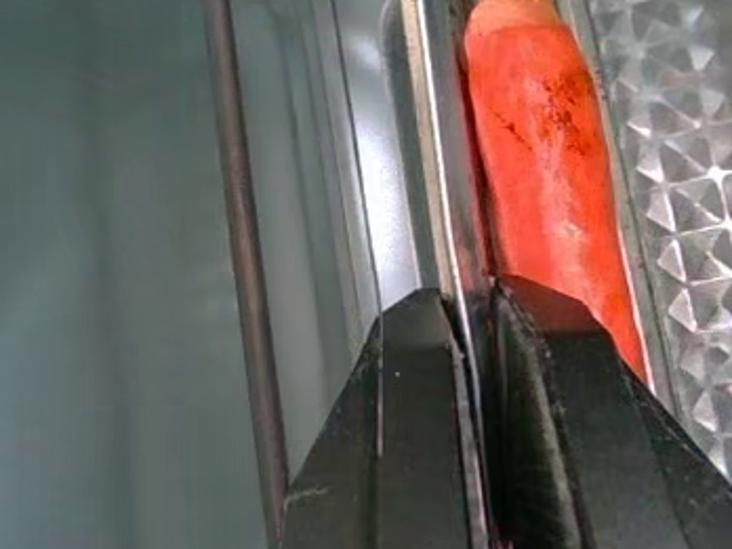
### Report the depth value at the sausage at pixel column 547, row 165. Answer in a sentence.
In camera coordinates, the sausage at pixel column 547, row 165 has a depth of 101 mm.

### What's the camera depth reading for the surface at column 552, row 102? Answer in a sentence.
The depth of the surface at column 552, row 102 is 101 mm.

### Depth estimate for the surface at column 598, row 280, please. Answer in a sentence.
The depth of the surface at column 598, row 280 is 104 mm.

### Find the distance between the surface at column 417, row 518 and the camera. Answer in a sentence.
The surface at column 417, row 518 has a depth from the camera of 63 mm.

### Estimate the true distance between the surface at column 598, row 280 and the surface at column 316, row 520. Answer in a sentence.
Between the surface at column 598, row 280 and the surface at column 316, row 520, the distance is 54 mm.

